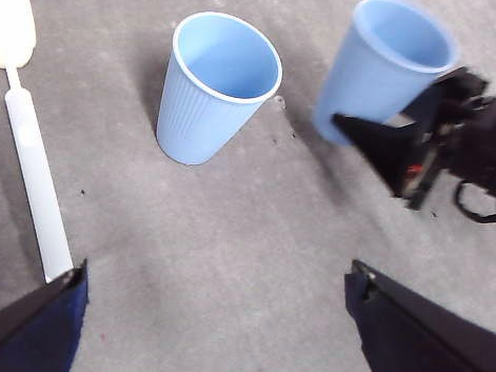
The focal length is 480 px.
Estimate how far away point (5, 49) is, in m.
0.378
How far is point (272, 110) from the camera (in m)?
0.486
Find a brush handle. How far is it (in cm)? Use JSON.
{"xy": [43, 201], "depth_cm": 33.6}
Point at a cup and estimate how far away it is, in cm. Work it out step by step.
Location: (223, 71)
Edge pixels: (208, 159), (234, 17)
Span in pixels = √((234 − 208)² + (159 − 17)²) = 144 px
Physical span ≈ 11.6 cm
Depth = focal length × physical span / span in pixels = 480 × 11.6 / 144 = 38.7 cm
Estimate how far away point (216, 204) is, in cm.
40.6
